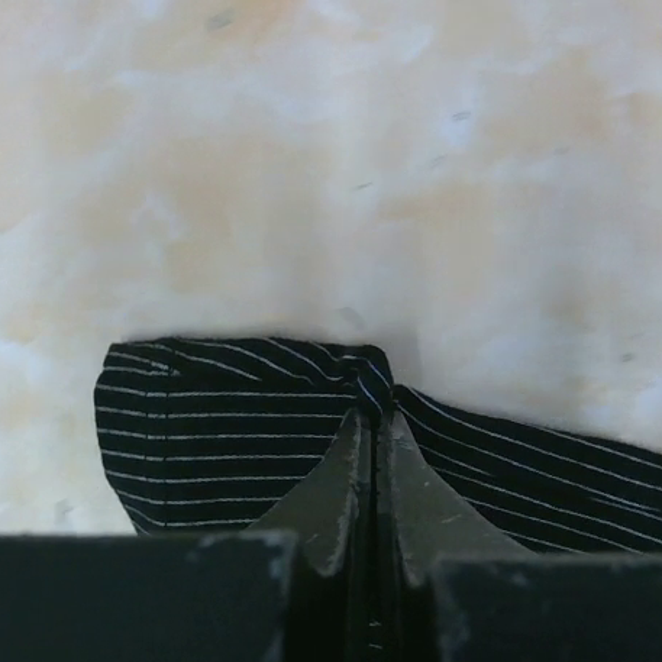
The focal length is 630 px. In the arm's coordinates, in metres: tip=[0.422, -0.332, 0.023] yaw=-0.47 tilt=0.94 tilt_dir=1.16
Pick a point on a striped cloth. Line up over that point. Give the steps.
Striped cloth: at (219, 409)
Where the gripper would land: (376, 428)
Gap right in the image ≈ -0.039 m
Gap up in the image ≈ 0.005 m
Image right, in the arm's axes = (cos(yaw), sin(yaw)) = (cos(-0.47), sin(-0.47)) = (0.892, -0.453)
Image up, in the arm's axes = (-sin(yaw), cos(yaw)) = (0.453, 0.892)
Move = gap right * image right + gap up * image up = -0.039 * (0.892, -0.453) + 0.005 * (0.453, 0.892) = (-0.033, 0.022) m
New position = tip + move = (0.422, -0.332) + (-0.033, 0.022) = (0.389, -0.310) m
Length of the move = sqrt((-0.033)^2 + 0.022^2) = 0.040 m
Lined up before moving (within 0.02 m)? 0.040 >= 0.02, so no
